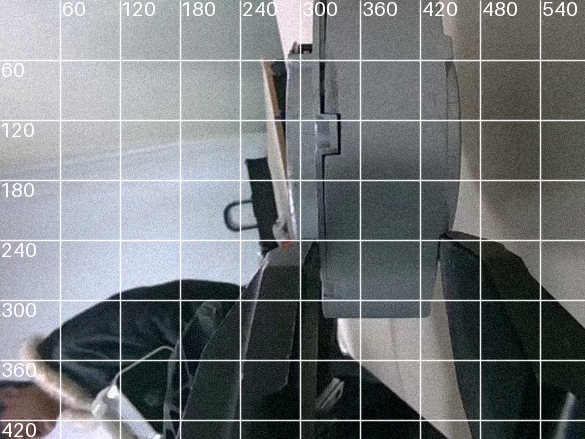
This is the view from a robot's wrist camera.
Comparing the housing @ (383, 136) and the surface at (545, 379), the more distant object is the housing @ (383, 136).
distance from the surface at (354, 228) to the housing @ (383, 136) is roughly 19 mm
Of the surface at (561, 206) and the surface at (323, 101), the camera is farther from the surface at (561, 206).
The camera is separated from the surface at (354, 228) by 99 mm.
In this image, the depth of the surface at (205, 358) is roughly 67 mm.
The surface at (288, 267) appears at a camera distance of 85 mm.
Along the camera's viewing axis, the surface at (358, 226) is 98 mm out.
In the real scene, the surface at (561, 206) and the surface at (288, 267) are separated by 75 mm, point to point.
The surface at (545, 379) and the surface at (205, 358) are 44 mm apart.
